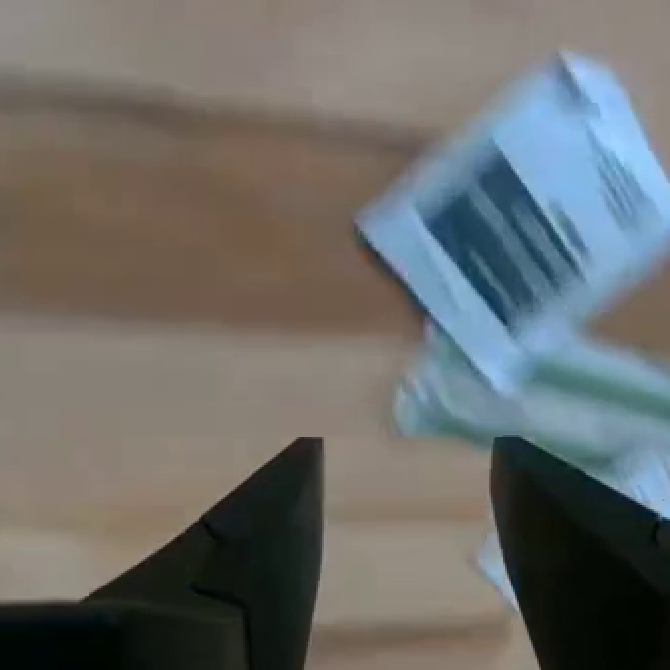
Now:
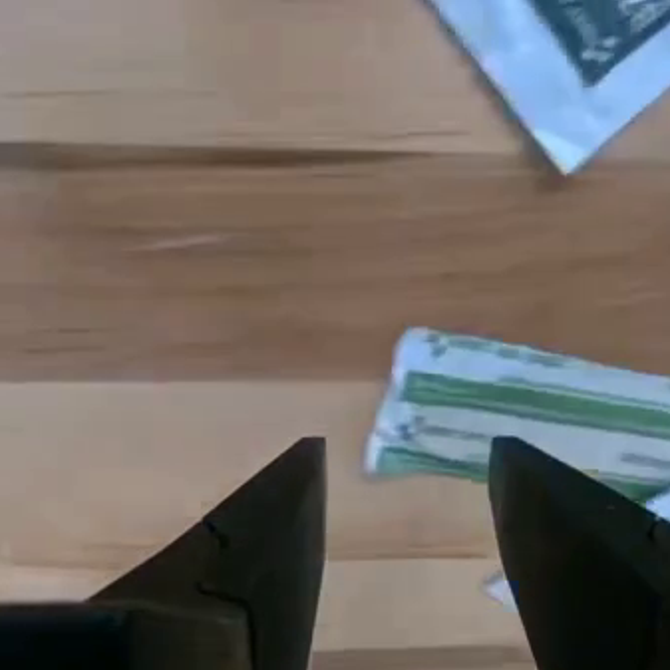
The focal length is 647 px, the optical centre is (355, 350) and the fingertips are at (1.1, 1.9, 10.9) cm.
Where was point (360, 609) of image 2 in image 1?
[353, 582]
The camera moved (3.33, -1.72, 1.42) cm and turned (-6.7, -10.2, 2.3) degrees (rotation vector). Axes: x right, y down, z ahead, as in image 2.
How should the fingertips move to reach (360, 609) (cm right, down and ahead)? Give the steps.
Same point in image 1: (353, 582)
Lens distortion: small
Without the rotation = (353, 582) rotated by (6.7, 10.2, -2.3) degrees = (475, 500)
Shift in x = 475 - 360 = 115 px
Pixels from centre = 475 - 355 = 120 px
Depth = (focal length * move right - pixels from centre * move ahead) / shift = (647 * 3.33 - 120 * 1.42) / 115 = (2154.51 - 170.4) / 115 = 1984.11 / 115 = 17.3 cm
Right of the camera = (x - centre x) * depth / focal length = (360 - 355) * 17.3 / 647 = 0.1 cm
Down from the camera = (y - centre y) * depth / focal length = (609 - 350) * 17.3 / 647 = 6.9 cm
From the fingertips = (right, down, depth) - fingertips = (0.1, 6.9, 17.3) - (1.1, 1.9, 10.9) = (-1.0, 5.0, 6.4) cm
Between the fingers? no
